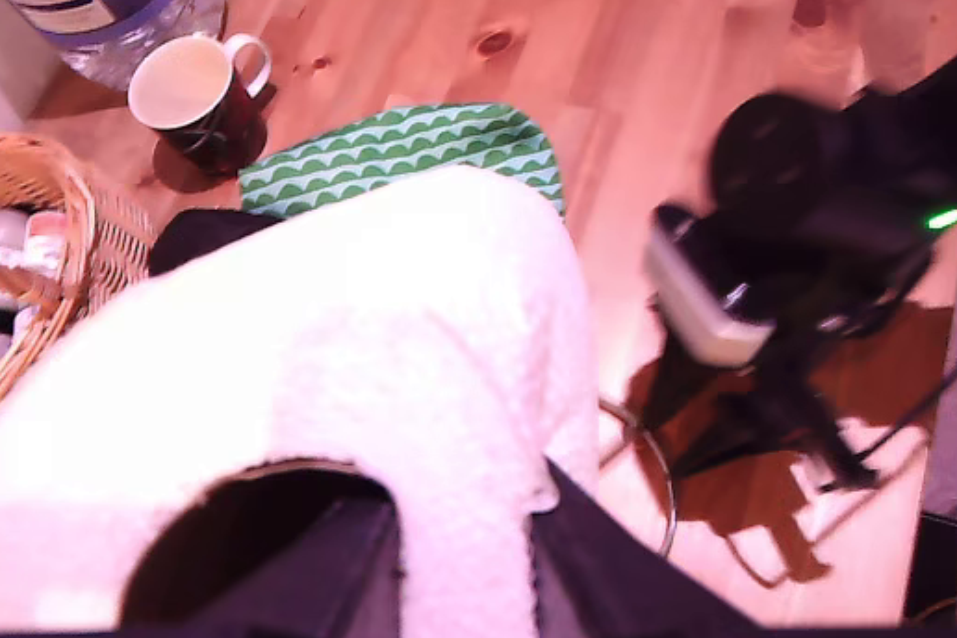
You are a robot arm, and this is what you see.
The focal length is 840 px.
Operator: If the mug were slid straight up to the top edge of the photo, would it still be in the left half?
Robot: yes
Operator: After flipping this image so left swaps with right, is the mug on the right or left?
Robot: right
